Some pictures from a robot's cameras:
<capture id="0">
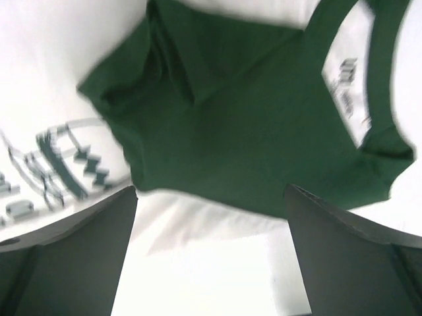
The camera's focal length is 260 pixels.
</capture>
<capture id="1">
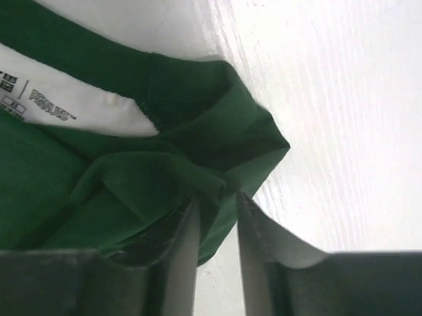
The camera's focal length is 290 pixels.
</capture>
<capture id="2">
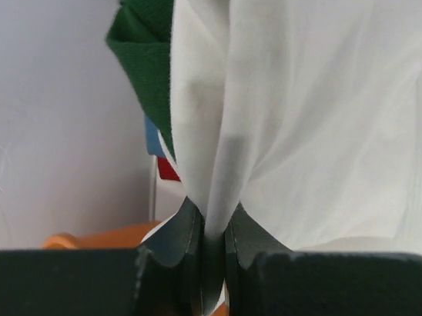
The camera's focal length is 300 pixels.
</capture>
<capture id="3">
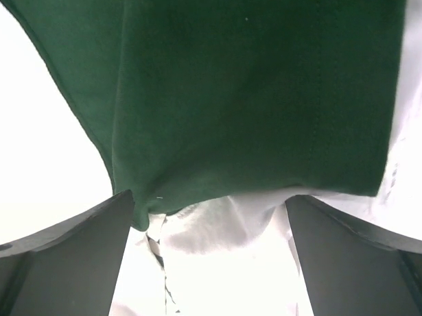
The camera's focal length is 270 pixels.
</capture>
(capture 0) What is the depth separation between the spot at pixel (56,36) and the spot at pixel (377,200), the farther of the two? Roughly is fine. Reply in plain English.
My estimate is 72 millimeters.
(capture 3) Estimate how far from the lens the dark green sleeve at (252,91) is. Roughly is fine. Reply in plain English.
It's 117 millimeters away.
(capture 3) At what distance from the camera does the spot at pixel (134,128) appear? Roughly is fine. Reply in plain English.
I'd say 145 millimeters.
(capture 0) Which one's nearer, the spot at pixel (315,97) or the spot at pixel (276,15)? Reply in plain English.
Pretty sure it's the spot at pixel (276,15).
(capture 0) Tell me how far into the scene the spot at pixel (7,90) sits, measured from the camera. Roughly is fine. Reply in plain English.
224 millimeters or so.
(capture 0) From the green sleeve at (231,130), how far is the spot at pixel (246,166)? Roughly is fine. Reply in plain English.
Estimated: 41 millimeters.
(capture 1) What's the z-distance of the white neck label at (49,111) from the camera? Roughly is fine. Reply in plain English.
Around 147 millimeters.
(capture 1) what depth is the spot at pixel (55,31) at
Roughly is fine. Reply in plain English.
Roughly 131 millimeters from the viewpoint.
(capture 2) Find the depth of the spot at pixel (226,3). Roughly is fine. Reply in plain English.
I'd estimate 107 millimeters.
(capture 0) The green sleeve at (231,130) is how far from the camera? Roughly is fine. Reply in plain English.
About 240 millimeters from the camera.
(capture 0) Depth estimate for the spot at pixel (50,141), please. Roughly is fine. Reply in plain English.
About 246 millimeters.
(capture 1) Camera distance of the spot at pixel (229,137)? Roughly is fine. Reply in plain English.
Approximately 157 millimeters.
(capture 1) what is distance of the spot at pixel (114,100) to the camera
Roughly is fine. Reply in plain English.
The camera is 148 millimeters from the spot at pixel (114,100).
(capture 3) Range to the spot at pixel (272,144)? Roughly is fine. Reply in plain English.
Looks like 123 millimeters.
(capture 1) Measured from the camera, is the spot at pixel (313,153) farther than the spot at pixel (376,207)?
No
